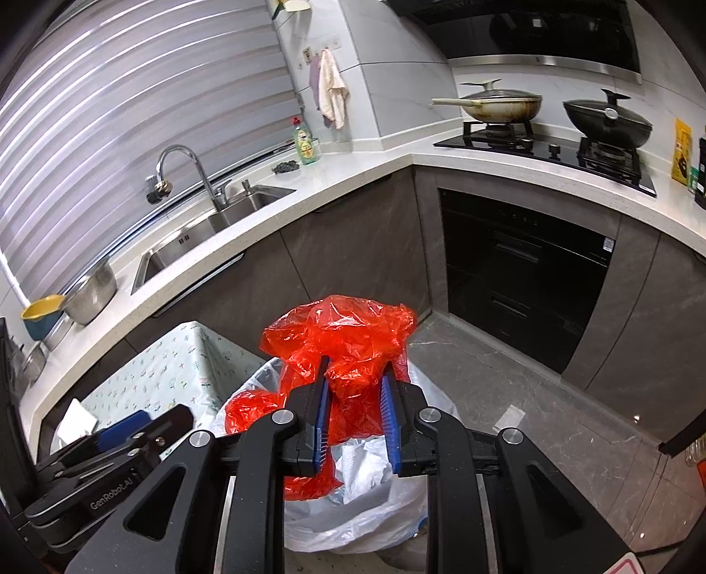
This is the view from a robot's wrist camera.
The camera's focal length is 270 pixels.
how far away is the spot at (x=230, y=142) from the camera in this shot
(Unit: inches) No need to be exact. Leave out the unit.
39
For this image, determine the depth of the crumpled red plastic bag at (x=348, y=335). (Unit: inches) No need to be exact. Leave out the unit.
5
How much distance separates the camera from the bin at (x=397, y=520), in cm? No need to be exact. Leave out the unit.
20
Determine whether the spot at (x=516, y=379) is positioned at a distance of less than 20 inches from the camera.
No.
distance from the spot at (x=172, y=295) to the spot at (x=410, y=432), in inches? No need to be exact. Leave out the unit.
26
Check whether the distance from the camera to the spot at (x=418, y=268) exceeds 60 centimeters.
Yes.
